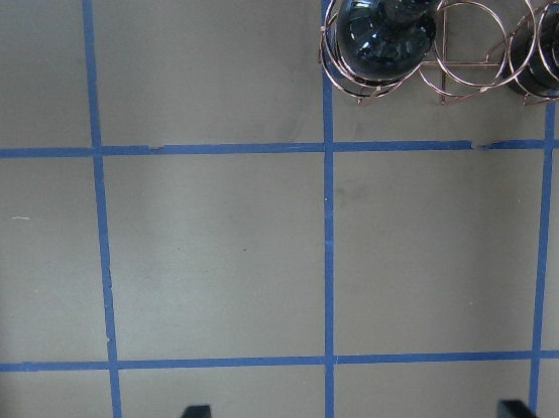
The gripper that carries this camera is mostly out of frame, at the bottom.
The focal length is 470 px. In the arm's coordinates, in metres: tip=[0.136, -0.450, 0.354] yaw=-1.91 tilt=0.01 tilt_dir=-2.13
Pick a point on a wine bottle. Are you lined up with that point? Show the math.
Wine bottle: pixel (384, 35)
Going straight down, the gripper lands at: (323, 262)
Gap right in the picture: about 0.037 m
Gap up in the picture: about 0.180 m
Picture right, in the arm's axes = (cos(yaw), sin(yaw)) = (cos(-1.91), sin(-1.91)) = (-0.333, -0.943)
Picture up, in the arm's axes = (-sin(yaw), cos(yaw)) = (0.943, -0.333)
Move = gap right * picture right + gap up * picture up = 0.037 * (-0.333, -0.943) + 0.180 * (0.943, -0.333) = (0.157, -0.095) m
Target = tip + move = (0.136, -0.450) + (0.157, -0.095) = (0.293, -0.545) m
Length of the move = sqrt(0.157^2 + (-0.095)^2) = 0.184 m
Lined up (within 0.02 m)? 0.184 >= 0.02, so no
